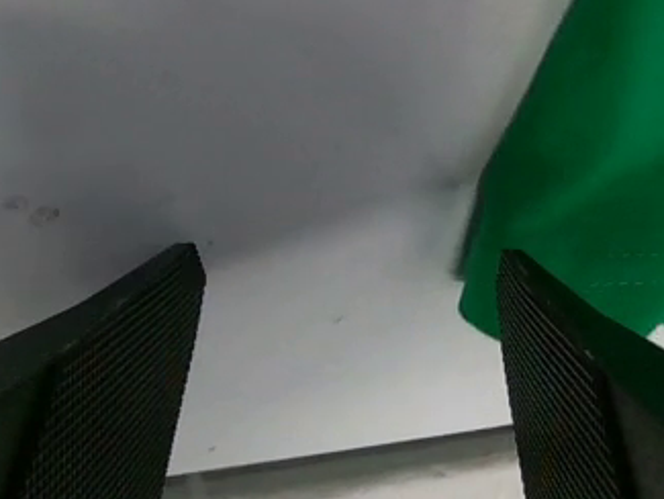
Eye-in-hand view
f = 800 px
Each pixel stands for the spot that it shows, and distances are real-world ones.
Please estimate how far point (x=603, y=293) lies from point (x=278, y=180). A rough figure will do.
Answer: I'd say 10 cm.
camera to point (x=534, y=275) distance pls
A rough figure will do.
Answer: Roughly 13 cm from the viewpoint.
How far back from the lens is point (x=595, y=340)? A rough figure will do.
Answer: Point (x=595, y=340) sits about 10 cm away.
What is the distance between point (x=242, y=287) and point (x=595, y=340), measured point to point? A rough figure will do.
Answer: I get 8 cm.
